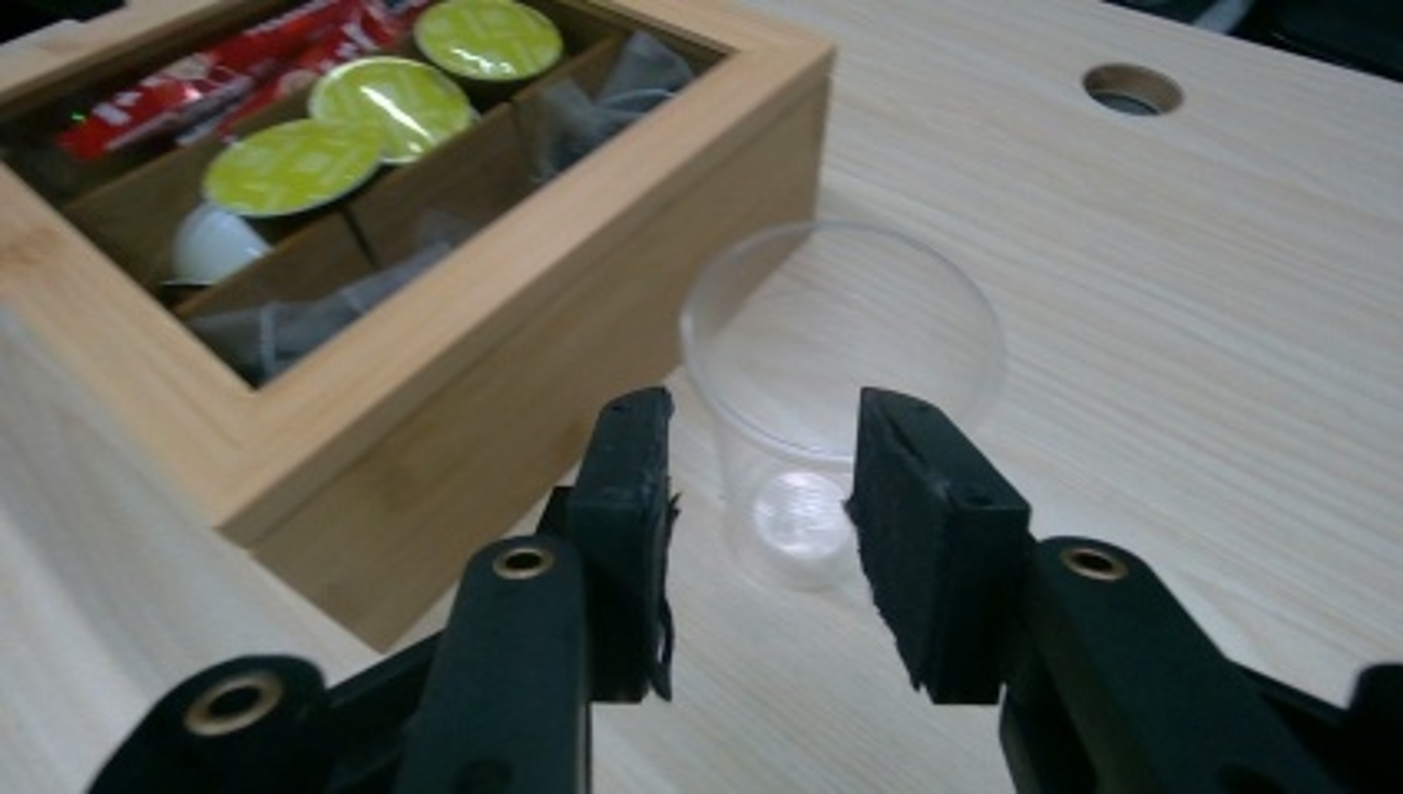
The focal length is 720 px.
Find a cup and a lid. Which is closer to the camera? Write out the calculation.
Cup: at (832, 309), depth ≈ 18.9 cm
Lid: at (488, 41), depth ≈ 27.3 cm
Depths: 18.9 < 27.3
Closer to the camera: cup
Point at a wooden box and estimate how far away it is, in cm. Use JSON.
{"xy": [368, 464], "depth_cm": 16.7}
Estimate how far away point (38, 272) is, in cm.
18.5
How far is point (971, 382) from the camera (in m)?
0.159
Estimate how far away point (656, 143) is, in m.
0.213
